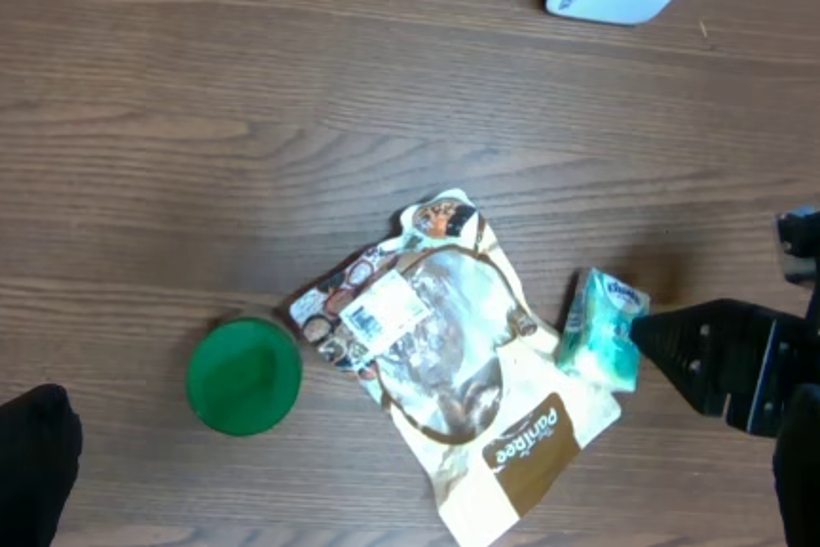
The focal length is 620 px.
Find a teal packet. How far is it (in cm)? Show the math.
Pixel: (598, 350)
Opposite edges: (593, 381), (620, 282)
Apparent size = sqrt((620 - 593)**2 + (381 - 282)**2) = 103 px
Real size ~ 7.3 cm
Depth = focal length * real size / apparent size = 620 * 7.3 / 103 = 43.9 cm
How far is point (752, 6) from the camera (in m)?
0.51
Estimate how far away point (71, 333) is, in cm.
42.2
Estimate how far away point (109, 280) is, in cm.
42.9
